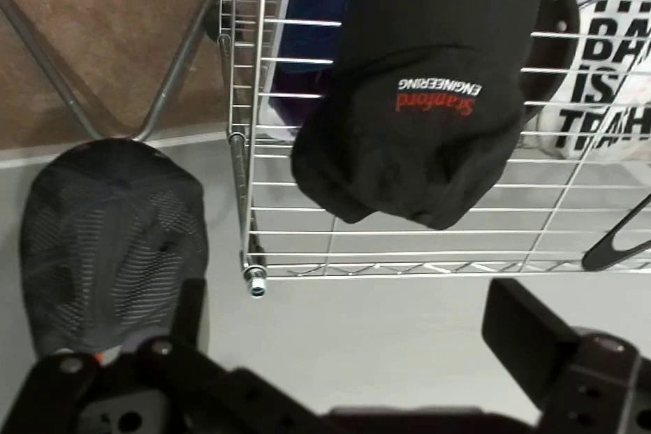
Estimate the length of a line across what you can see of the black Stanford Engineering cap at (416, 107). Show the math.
True size: about 17.6 cm
Edges: (322, 97), (524, 120)
Size in pixels = sqrt((524 - 322)^2 + (120 - 97)^2) = 203 px
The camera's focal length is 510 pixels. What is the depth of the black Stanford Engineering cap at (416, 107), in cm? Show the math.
Distance = focal length * true size / size in pixels = 510 * 17.6 / 203 = 44.2 cm
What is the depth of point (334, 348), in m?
0.880
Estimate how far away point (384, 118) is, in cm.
40.8
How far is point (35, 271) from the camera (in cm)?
40.2
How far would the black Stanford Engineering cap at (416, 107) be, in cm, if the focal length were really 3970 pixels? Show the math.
Distance = focal length * true size / size in pixels = 3970 * 17.6 / 203 = 344.2 cm
